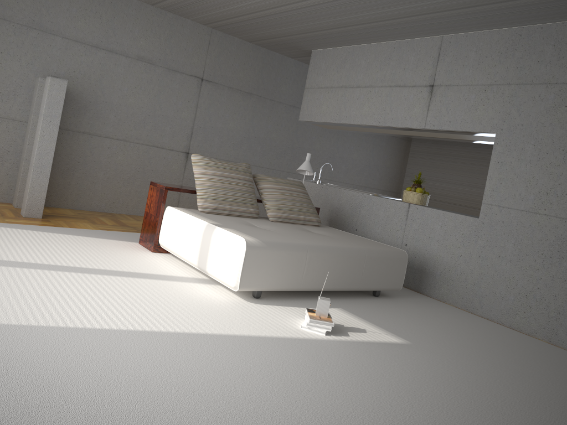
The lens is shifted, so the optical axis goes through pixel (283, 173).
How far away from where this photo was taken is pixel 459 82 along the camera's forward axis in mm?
5796

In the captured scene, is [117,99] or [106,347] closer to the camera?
[106,347]

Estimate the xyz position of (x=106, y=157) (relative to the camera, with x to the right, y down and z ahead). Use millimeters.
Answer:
(-2583, -225, 7146)

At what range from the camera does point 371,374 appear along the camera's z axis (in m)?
3.01

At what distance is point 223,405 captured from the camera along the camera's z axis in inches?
90.0

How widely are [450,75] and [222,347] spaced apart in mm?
4391

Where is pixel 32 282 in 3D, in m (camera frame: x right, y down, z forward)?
(-1.79, 0.78, 3.49)

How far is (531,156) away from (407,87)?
6.31 feet

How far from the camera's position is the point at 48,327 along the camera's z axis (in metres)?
2.78

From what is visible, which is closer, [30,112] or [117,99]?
[30,112]

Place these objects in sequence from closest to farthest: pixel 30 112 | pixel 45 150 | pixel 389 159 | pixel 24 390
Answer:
pixel 24 390 → pixel 45 150 → pixel 30 112 → pixel 389 159

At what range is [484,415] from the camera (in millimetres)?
2736

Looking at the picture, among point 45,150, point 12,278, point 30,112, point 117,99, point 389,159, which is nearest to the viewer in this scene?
point 12,278

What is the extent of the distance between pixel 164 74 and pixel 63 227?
116 inches

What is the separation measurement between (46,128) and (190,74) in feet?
8.64

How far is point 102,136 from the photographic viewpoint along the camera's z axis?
23.2 feet

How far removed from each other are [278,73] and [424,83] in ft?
10.8

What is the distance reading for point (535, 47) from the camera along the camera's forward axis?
515cm

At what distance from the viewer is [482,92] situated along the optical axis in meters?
5.55

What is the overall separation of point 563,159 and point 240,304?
340 cm

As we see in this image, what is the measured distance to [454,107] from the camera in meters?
5.80

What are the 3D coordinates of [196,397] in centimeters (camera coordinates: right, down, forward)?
(-41, 106, 231)

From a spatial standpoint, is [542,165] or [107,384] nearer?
[107,384]
